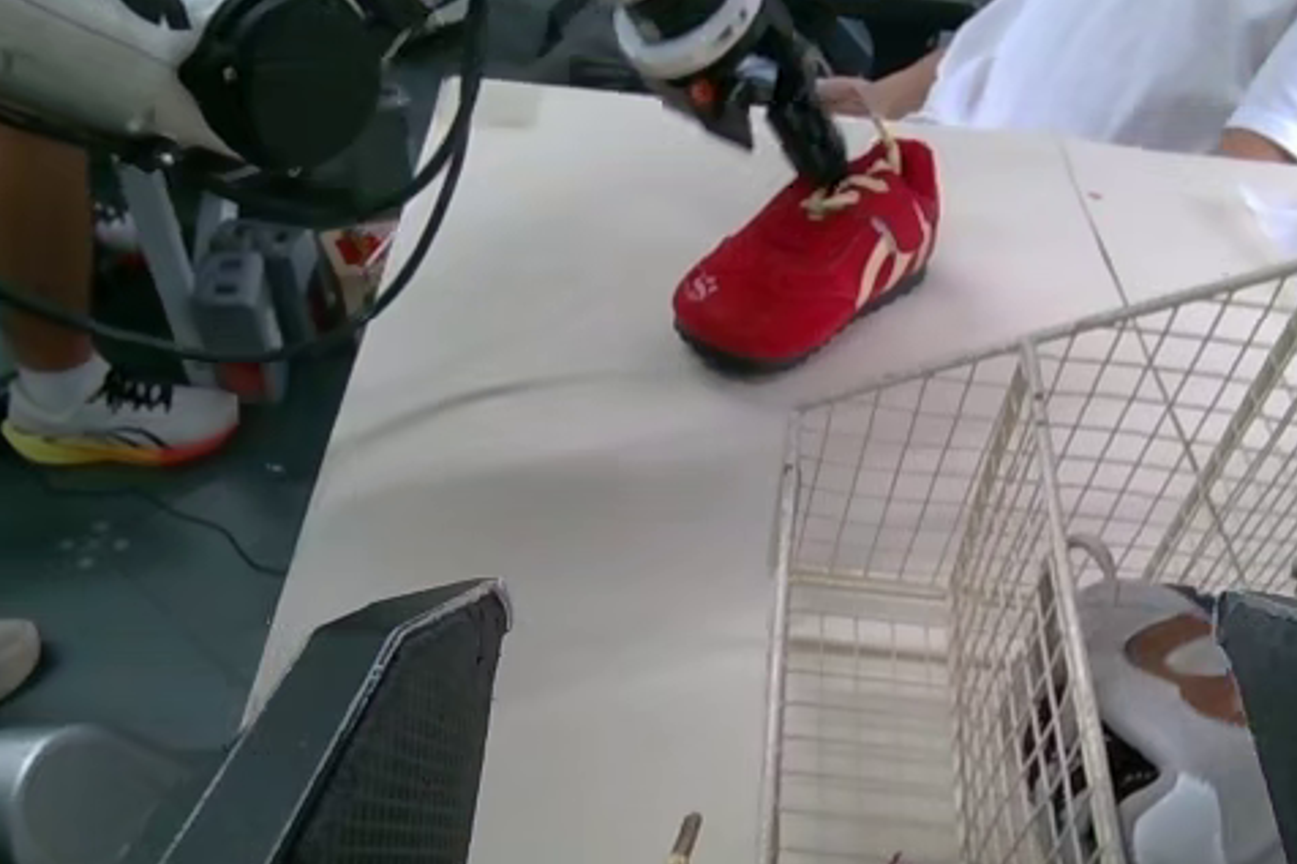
[request] Determine the physical width of the red shoe seen at (826, 254).
[reply] 0.067m
